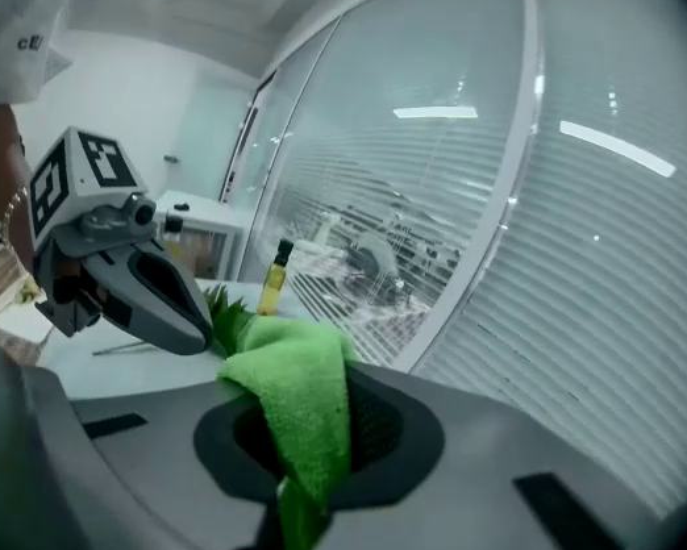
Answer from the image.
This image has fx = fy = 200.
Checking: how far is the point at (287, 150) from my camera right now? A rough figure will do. 35 inches.
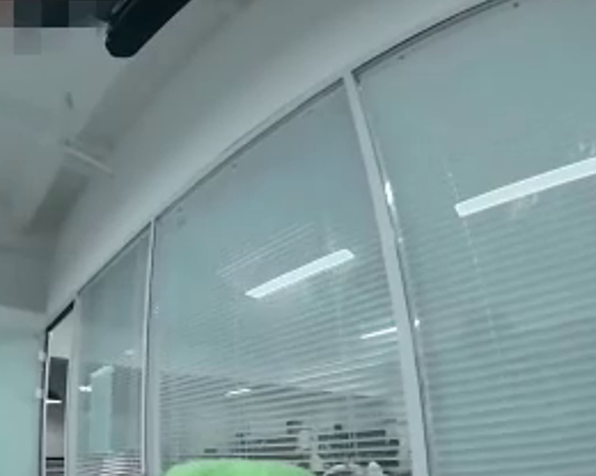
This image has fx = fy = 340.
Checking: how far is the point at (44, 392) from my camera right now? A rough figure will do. 92 inches.
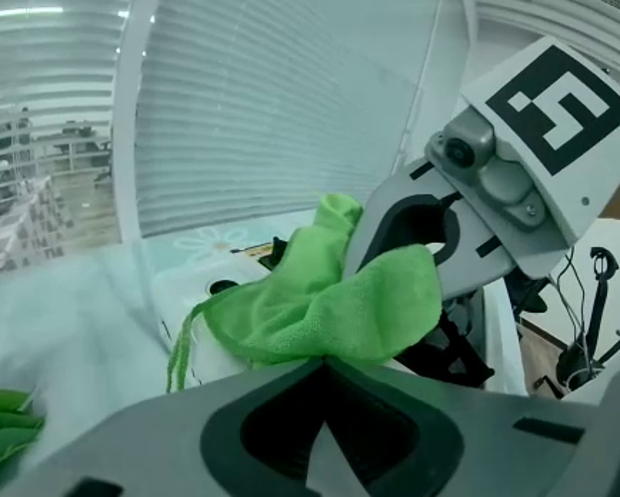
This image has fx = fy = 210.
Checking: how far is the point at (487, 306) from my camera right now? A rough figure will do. 8 inches.
